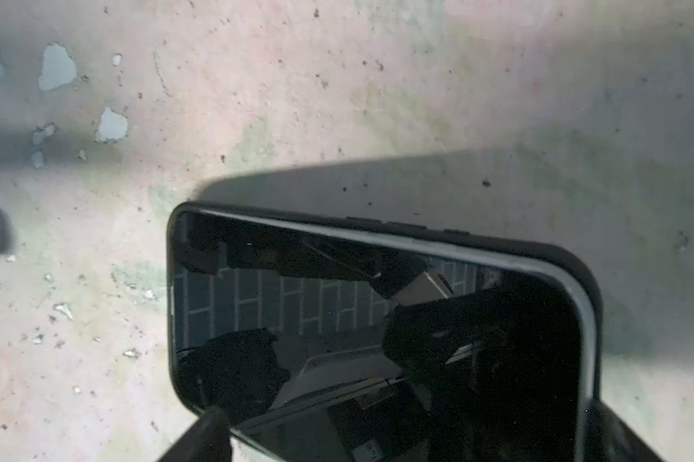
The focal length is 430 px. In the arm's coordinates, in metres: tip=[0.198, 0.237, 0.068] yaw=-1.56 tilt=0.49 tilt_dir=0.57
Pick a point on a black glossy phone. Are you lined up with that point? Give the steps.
Black glossy phone: pixel (373, 311)
Where the gripper would land: (415, 378)
Gap right in the picture ≈ -0.013 m
Gap up in the picture ≈ 0.014 m
Picture right, in the arm's axes = (cos(yaw), sin(yaw)) = (cos(-1.56), sin(-1.56)) = (0.011, -1.000)
Picture up, in the arm's axes = (-sin(yaw), cos(yaw)) = (1.000, 0.011)
Move = gap right × picture right + gap up × picture up = -0.013 × (0.011, -1.000) + 0.014 × (1.000, 0.011) = (0.014, 0.013) m
Target = tip + move = (0.198, 0.237) + (0.014, 0.013) = (0.212, 0.250) m
Length of the move = √(0.014² + 0.013²) = 0.019 m
Lined up (within 0.02 m)? 0.019 < 0.02, so yes
